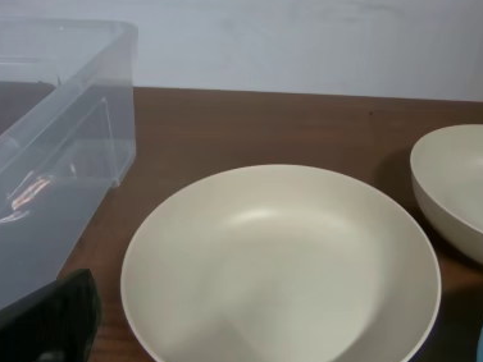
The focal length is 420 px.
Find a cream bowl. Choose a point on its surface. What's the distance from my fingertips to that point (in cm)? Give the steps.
Where the fingertips would meet: at (297, 291), depth ≈ 9.5 cm
Cream bowl: at (281, 269), depth ≈ 32.3 cm
Forward = object depth - fingertip depth = 32.3 - 9.5 = 22.8 cm
Right of the fingertips ≈ -1.3 cm
Down from the fingertips ≈ 6.6 cm
Total distance = sqrt(forward^2 + right^2 + down^2) = sqrt(22.8^2 + (-1.3)^2 + 6.6^2) = 23.8 cm
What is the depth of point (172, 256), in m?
0.30
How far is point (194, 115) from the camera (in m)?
0.54
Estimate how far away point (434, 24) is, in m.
0.59
